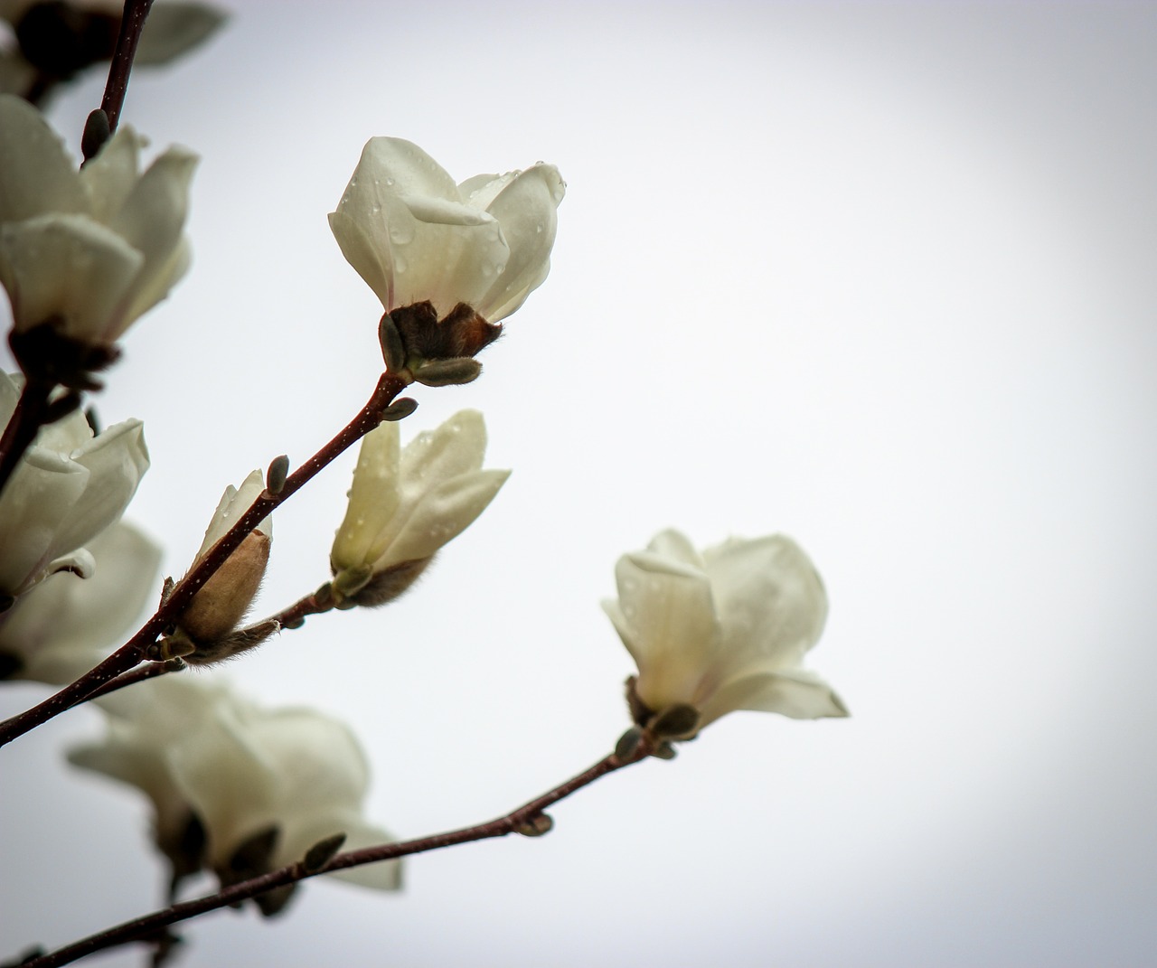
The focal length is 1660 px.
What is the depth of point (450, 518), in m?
0.492
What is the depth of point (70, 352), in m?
0.415
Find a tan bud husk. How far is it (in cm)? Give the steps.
Pixel: (227, 591)
Opposite edges: (193, 640), (268, 536)
Size in the image = √((268 - 193)² + (640 - 536)²) = 128 px
Actual size ≈ 3.6 cm
Depth = focal length × actual size / size in the image = 1660 × 3.6 / 128 = 46.7 cm
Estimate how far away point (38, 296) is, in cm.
41.1
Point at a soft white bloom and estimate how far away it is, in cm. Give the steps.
Pixel: (239, 776)
Opposite edges: (99, 702), (391, 839)
Size in the image = √((391 - 99)² + (839 - 702)²) = 323 px
Actual size ≈ 12.2 cm
Depth = focal length × actual size / size in the image = 1660 × 12.2 / 323 = 62.7 cm
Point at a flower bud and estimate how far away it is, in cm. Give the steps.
Pixel: (719, 633)
Opposite edges: (615, 625), (818, 637)
Size in the image = √((818 - 615)² + (637 - 625)²) = 203 px
Actual size ≈ 6.6 cm
Depth = focal length × actual size / size in the image = 1660 × 6.6 / 203 = 54.0 cm
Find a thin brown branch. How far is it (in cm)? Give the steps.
Pixel: (334, 865)
Opposite edges: (29, 967), (649, 754)
Size in the image = √((649 - 29)² + (967 - 754)²) = 656 px
Actual size ≈ 19.4 cm
Depth = focal length × actual size / size in the image = 1660 × 19.4 / 656 = 49.1 cm
